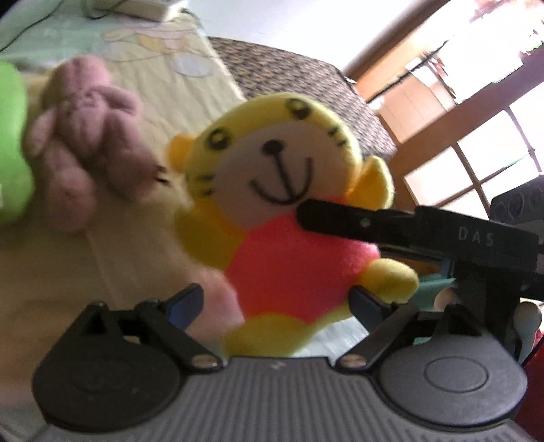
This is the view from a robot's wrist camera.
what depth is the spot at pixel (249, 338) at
0.134 meters

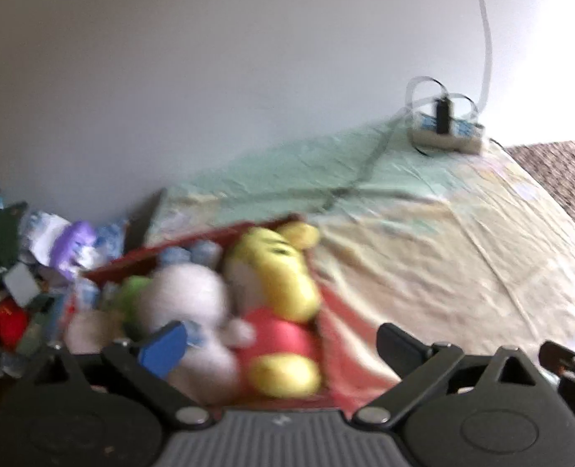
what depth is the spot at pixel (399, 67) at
0.596 meters

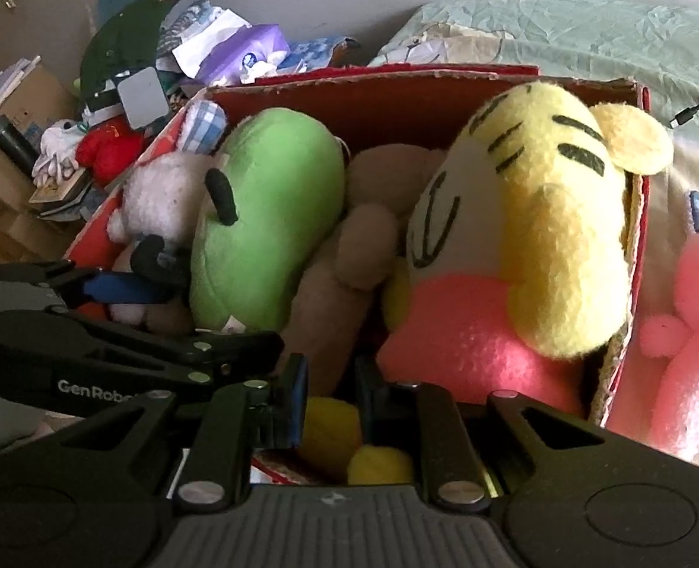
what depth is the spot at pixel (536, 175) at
0.114 meters

